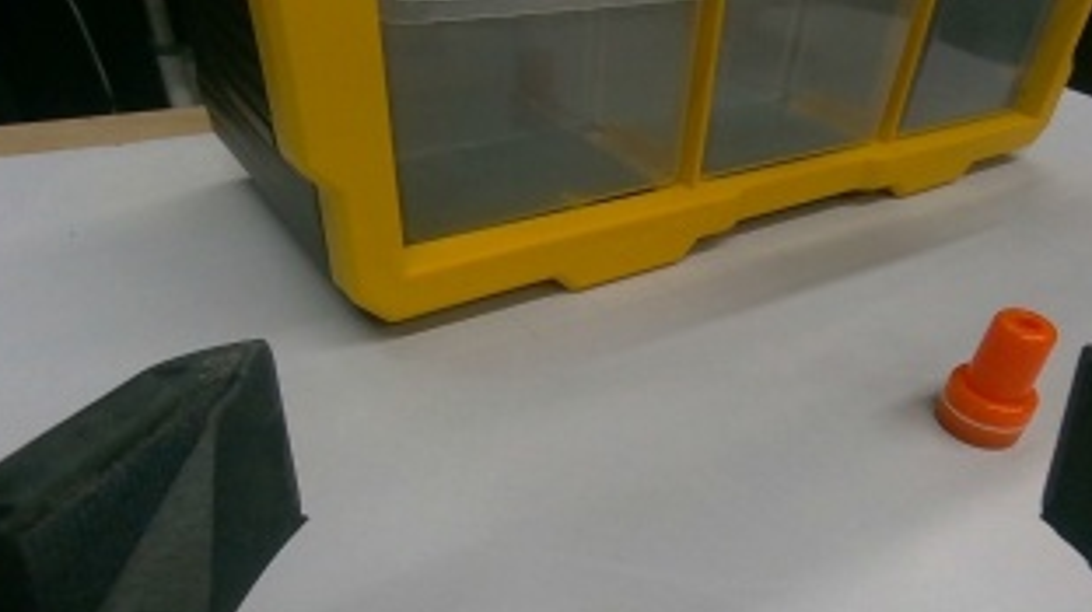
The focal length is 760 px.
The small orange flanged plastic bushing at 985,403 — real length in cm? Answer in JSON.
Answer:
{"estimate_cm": 4.0}
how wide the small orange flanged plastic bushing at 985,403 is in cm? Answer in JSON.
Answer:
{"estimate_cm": 2.2}
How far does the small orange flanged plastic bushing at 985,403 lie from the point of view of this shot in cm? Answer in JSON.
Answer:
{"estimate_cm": 21.9}
